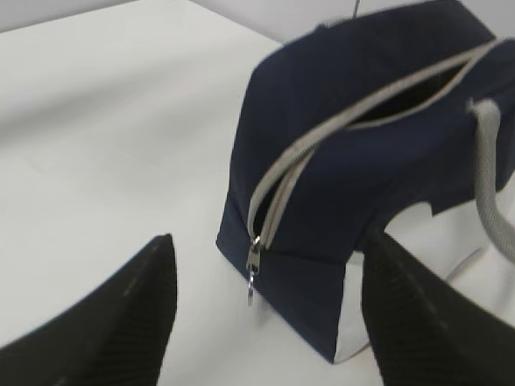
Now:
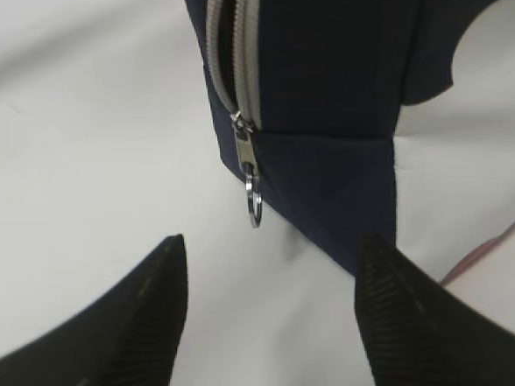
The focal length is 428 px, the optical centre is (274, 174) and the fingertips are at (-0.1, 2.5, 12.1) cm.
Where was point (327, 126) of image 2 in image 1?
[308, 254]
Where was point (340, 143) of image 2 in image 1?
[314, 264]
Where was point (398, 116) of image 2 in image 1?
[351, 255]
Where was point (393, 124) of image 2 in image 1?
[347, 258]
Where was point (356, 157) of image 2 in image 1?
[322, 272]
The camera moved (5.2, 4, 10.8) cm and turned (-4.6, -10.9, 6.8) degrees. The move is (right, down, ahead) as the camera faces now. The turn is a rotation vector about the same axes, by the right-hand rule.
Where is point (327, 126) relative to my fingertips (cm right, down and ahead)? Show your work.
In image 1: (308, 254)
Lens distortion: small
With the camera's turn undone = (308, 254) rotated by (4.6, 10.9, -6.8) degrees = (399, 211)
Shift in y = 211 - 126 = 85 px
Pixels from centre = 211 - 174 = 37 px
Depth = (focal length * move down - pixels from centre * move ahead) / shift = (428 * 4 - 37 * 10.8) / 85 = (1712 - 399.6) / 85 = 1312.4 / 85 = 15.4 cm
Right of the camera = (x - centre x) * depth / focal length = (327 - 274) * 15.4 / 428 = 1.9 cm
Down from the camera = (y - centre y) * depth / focal length = (126 - 174) * 15.4 / 428 = -1.7 cm
Offset = (right, down, depth) - fingertips = (1.9, -1.7, 15.4) - (-0.1, 2.5, 12.1) = (2.0, -4.2, 3.3) cm
Would closing now pinch that exact spot? no
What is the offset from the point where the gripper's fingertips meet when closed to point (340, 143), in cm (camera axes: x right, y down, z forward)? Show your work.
In image 1: (314, 264)
Lens distortion: small
With the camera's turn undone = (314, 264) rotated by (4.6, 10.9, -6.8) degrees = (406, 221)
Shift in y = 221 - 143 = 78 px
Pixels from centre = 221 - 174 = 47 px
Depth = (focal length * move down - pixels from centre * move ahead) / shift = (428 * 4 - 47 * 10.8) / 78 = (1712 - 507.6) / 78 = 1204.4 / 78 = 15.4 cm
Right of the camera = (x - centre x) * depth / focal length = (340 - 274) * 15.4 / 428 = 2.4 cm
Down from the camera = (y - centre y) * depth / focal length = (143 - 174) * 15.4 / 428 = -1.1 cm
Offset = (right, down, depth) - fingertips = (2.4, -1.1, 15.4) - (-0.1, 2.5, 12.1) = (2.5, -3.6, 3.3) cm
Would closing now pinch that exact spot? no
